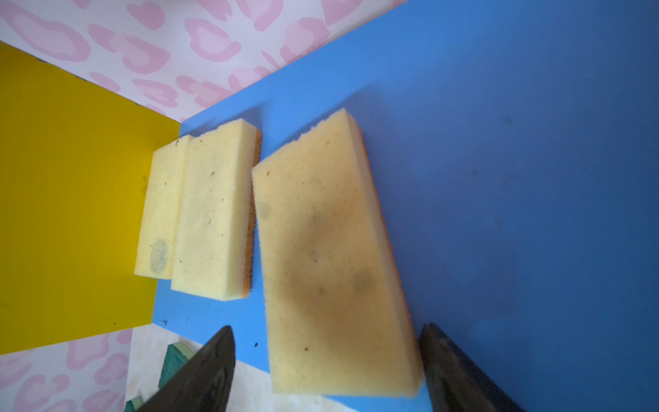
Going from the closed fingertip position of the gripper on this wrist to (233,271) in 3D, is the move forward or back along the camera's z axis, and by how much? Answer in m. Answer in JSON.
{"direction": "forward", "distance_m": 0.056}

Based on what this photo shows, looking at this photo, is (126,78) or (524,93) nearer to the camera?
(524,93)

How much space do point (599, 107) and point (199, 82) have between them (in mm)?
436

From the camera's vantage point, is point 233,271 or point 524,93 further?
point 233,271

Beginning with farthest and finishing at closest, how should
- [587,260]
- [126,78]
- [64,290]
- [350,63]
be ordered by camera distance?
[126,78]
[64,290]
[350,63]
[587,260]

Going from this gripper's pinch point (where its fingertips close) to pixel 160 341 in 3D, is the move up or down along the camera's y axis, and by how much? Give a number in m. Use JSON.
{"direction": "down", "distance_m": 0.213}

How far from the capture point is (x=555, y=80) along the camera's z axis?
8.8 centimetres

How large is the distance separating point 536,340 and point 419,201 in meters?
0.061

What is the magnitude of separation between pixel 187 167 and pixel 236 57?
215 millimetres

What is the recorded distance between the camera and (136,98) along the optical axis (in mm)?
381

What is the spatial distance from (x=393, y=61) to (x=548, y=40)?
0.209 feet

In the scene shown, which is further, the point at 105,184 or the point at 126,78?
the point at 126,78

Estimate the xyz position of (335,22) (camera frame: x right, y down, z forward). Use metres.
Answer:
(0.010, -0.218, 0.290)

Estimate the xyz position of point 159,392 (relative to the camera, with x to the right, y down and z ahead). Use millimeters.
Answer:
(-46, 47, 63)

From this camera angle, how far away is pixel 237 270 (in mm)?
153

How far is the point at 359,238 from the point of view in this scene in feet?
0.327

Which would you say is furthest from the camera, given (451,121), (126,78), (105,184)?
(126,78)

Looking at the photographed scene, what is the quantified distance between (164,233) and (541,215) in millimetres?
244

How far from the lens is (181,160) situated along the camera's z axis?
0.201m

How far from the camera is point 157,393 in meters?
0.063

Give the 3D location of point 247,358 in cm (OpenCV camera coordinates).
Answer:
(-5.3, 9.4, 15.3)

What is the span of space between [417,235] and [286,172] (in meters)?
0.074

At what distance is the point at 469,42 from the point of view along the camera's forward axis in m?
0.107

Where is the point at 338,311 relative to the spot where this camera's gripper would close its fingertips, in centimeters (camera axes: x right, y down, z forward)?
(0.6, -0.8, 0.5)

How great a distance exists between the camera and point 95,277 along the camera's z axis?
0.195 meters

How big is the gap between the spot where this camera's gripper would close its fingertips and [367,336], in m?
0.017

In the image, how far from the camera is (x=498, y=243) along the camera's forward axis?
9.0 centimetres
